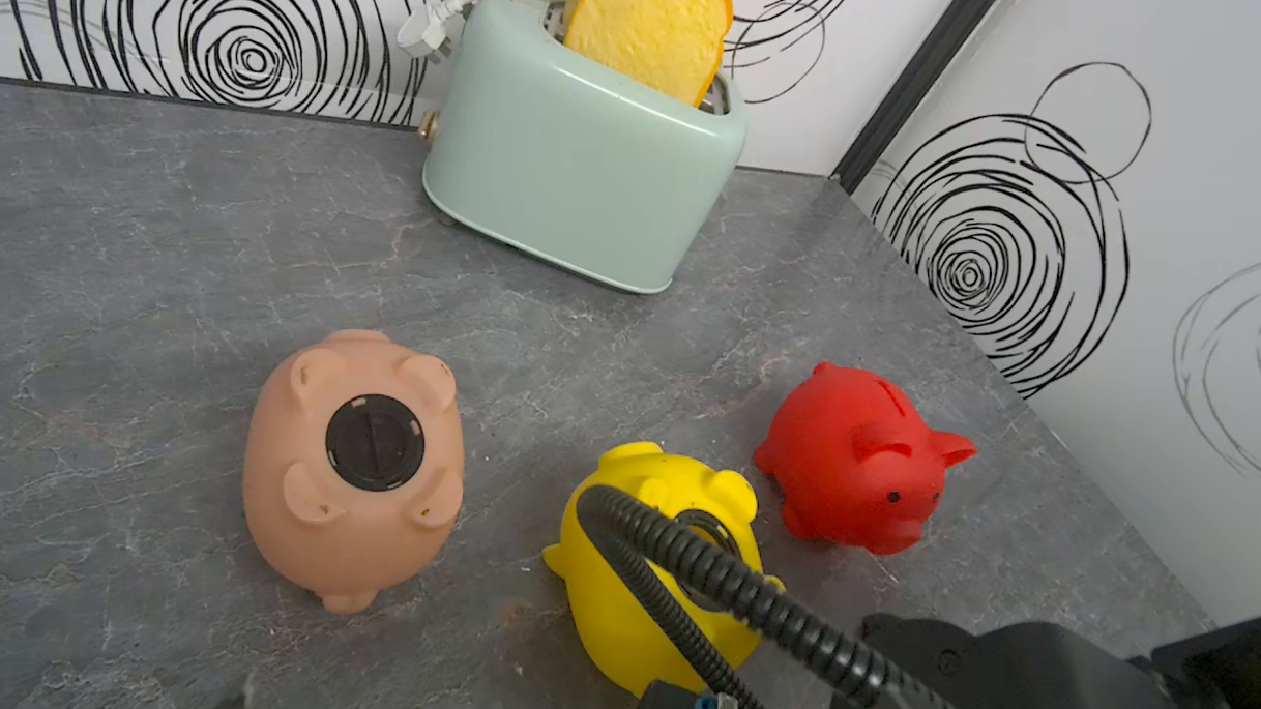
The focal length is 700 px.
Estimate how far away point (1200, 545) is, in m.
0.657
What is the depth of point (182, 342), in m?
0.419
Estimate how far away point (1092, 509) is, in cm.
65.0
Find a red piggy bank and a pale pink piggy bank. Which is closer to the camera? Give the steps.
Red piggy bank: at (857, 459), depth ≈ 44.1 cm
Pale pink piggy bank: at (354, 433), depth ≈ 31.2 cm
Compare the depths: 31.2 < 44.1
Closer to the camera: pale pink piggy bank
